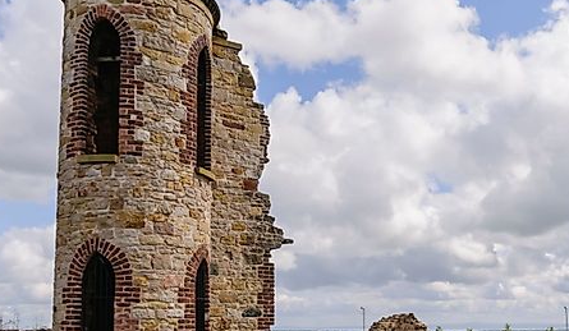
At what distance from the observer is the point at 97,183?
1179cm

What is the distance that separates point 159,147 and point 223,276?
3245 mm

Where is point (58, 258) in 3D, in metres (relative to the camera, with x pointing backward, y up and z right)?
(-12.03, -1.48, -3.52)

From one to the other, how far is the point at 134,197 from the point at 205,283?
7.55 feet

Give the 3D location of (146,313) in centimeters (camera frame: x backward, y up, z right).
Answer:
(-1149, -228, -209)

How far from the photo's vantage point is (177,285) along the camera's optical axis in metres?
11.9

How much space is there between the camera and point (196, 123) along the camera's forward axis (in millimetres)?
12968

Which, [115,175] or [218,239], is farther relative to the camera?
[218,239]

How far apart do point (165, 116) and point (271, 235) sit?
3698 mm

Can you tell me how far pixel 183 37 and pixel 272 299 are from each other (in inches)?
209

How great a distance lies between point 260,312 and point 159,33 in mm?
5592

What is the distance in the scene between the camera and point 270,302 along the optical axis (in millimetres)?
14386

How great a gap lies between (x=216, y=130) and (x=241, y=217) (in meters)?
1.75

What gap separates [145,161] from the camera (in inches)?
467

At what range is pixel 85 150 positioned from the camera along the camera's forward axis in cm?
1208

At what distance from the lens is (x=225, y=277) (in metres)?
14.1

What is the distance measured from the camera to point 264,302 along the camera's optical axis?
1437cm

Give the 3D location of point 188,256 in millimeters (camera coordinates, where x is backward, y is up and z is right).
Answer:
(-12165, -1485, -1539)

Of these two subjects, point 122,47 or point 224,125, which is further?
point 224,125

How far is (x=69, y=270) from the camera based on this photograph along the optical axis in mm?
11740
